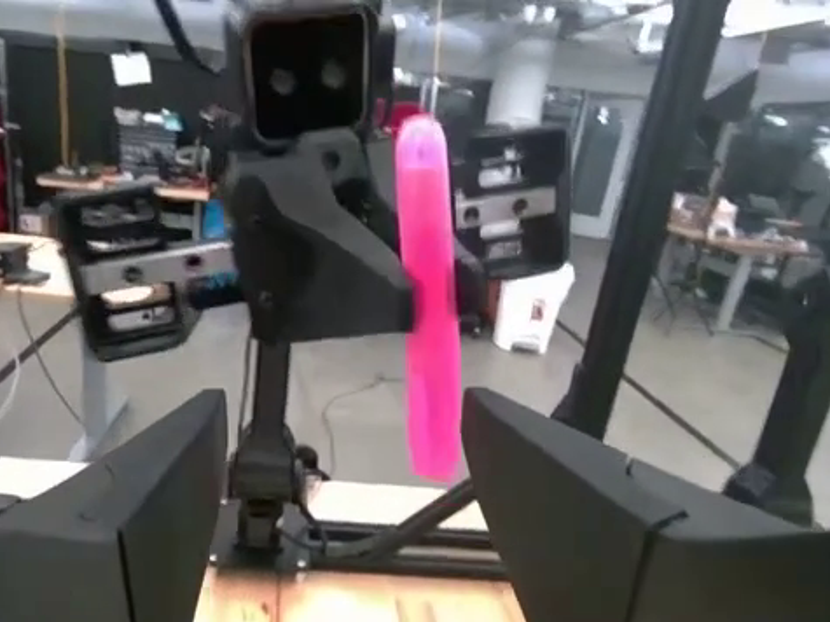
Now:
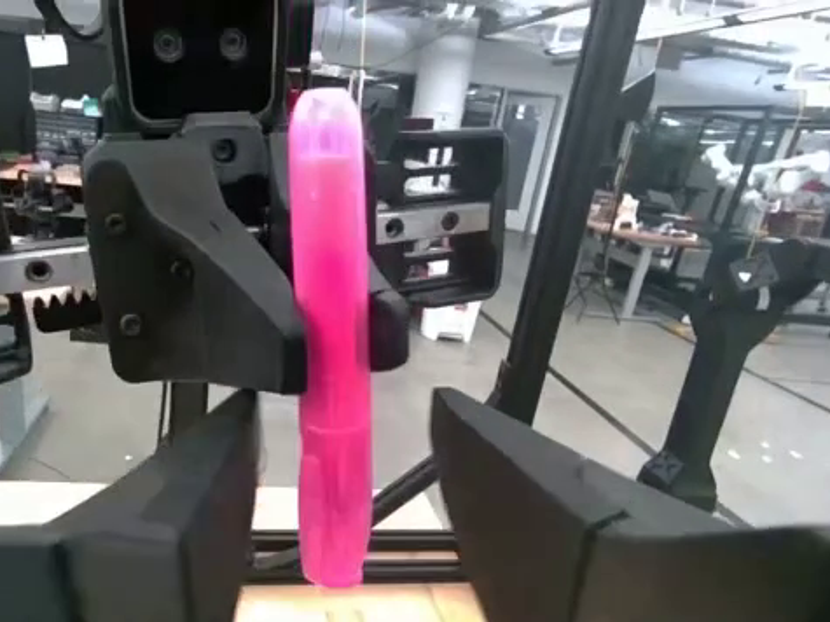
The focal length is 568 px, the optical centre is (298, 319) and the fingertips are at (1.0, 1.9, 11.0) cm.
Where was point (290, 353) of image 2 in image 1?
[404, 302]
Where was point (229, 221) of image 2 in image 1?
[343, 215]
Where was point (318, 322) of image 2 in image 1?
[420, 282]
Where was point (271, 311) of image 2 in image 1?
[387, 274]
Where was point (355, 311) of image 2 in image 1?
[446, 274]
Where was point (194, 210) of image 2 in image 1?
[315, 209]
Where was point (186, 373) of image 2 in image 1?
[311, 333]
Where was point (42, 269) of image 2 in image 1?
[196, 262]
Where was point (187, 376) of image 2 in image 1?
[312, 336]
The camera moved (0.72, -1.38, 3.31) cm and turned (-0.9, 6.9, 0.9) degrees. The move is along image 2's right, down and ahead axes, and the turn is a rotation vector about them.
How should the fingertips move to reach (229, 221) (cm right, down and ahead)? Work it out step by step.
Match in image 1: (343, 215)
Lens distortion: small
Without the rotation = (343, 215) rotated by (0.9, -6.9, -0.9) degrees = (273, 206)
Shift in x = 273 - 229 = 44 px
Pixels from centre = 273 - 298 = -25 px
Depth = (focal length * move right - pixels from centre * move ahead) / shift = (568 * 0.72 - (-25) * 3.31) / 44 = (408.96 - (-82.75)) / 44 = 491.71 / 44 = 11.2 cm
Right of the camera = (x - centre x) * depth / focal length = (229 - 298) * 11.2 / 568 = -1.4 cm
Down from the camera = (y - centre y) * depth / focal length = (221 - 319) * 11.2 / 568 = -1.9 cm
Offset = (right, down, depth) - fingertips = (-1.4, -1.9, 11.2) - (1.0, 1.9, 11.0) = (-2.4, -3.8, 0.2) cm
Would closing now pinch that exact spot? no
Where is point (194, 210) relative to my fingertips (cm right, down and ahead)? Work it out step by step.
Match in image 1: (315, 209)
Lens distortion: small
Without the rotation = (315, 209) rotated by (0.9, -6.9, -0.9) degrees = (245, 200)
Shift in x = 245 - 194 = 51 px
Pixels from centre = 245 - 298 = -53 px
Depth = (focal length * move right - pixels from centre * move ahead) / shift = (568 * 0.72 - (-53) * 3.31) / 51 = (408.96 - (-175.43)) / 51 = 584.39 / 51 = 11.5 cm
Right of the camera = (x - centre x) * depth / focal length = (194 - 298) * 11.5 / 568 = -2.1 cm
Down from the camera = (y - centre y) * depth / focal length = (210 - 319) * 11.5 / 568 = -2.2 cm
Offset = (right, down, depth) - fingertips = (-2.1, -2.2, 11.5) - (1.0, 1.9, 11.0) = (-3.1, -4.1, 0.5) cm
Would closing now pinch that exact spot? no
